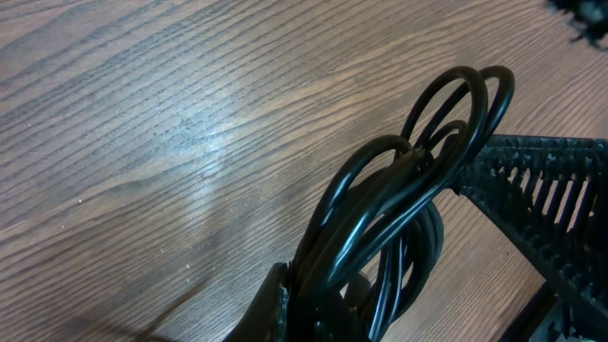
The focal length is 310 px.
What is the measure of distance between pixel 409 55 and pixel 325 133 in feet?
0.459

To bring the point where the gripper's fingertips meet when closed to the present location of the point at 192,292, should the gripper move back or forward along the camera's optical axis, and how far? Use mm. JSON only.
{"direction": "forward", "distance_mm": 141}

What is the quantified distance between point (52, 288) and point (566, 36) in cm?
67.6

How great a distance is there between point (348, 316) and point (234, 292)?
0.685 feet

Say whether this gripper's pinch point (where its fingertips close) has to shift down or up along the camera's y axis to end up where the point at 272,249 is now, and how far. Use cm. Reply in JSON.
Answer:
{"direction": "down", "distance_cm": 3.3}

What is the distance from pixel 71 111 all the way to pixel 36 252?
0.316ft

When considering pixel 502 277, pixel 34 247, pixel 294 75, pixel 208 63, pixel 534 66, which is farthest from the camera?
pixel 534 66

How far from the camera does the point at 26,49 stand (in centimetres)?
20.4

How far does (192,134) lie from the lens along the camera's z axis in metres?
0.243

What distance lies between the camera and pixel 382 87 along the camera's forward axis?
0.319 metres

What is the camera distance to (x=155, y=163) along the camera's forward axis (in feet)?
0.759

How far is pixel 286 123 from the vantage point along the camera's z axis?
0.275 metres

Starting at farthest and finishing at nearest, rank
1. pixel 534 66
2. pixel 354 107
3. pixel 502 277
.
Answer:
pixel 534 66, pixel 502 277, pixel 354 107

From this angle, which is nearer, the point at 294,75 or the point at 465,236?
the point at 294,75

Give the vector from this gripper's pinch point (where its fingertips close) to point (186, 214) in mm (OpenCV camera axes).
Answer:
(-91, -1, 143)

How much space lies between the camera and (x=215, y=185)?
9.75 inches

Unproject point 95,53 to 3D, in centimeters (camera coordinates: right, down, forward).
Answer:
(-15.1, -8.5, 22.0)

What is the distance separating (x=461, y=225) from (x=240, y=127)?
26.9 centimetres

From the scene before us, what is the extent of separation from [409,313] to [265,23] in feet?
1.031

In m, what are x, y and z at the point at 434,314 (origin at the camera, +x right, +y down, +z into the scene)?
(0.139, 0.154, 0.329)

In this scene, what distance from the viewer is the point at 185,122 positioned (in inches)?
9.51

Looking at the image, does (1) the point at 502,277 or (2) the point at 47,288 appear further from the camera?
(1) the point at 502,277

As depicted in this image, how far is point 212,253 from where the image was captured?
24.4 cm

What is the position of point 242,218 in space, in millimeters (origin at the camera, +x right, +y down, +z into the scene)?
(-51, 39, 255)

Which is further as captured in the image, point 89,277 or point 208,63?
point 208,63

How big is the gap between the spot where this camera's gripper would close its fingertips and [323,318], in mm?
35

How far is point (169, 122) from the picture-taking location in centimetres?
23.7
